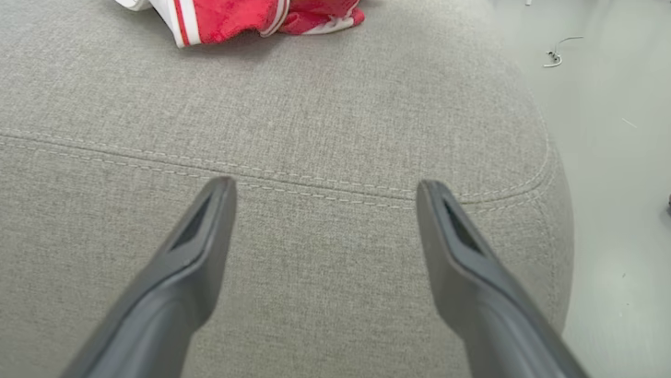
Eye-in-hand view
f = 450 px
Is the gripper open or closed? The gripper is open.
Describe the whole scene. Two grey gripper fingers reach in from the bottom of the picture over a grey fabric surface with stitched seams, which looks like a padded seat. A red and white piece of cloth lies on it at the top edge. To the right is a smooth, pale floor with a small white, string-like item on it.
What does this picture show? It shows a gripper above a grey upholstered surface, with a red and white cloth at the top and a pale floor on the right.
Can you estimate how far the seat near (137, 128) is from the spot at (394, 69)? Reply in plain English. Estimated: 153 millimetres.
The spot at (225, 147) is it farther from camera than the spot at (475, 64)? no
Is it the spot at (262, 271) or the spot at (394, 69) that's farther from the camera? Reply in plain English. That's the spot at (394, 69).
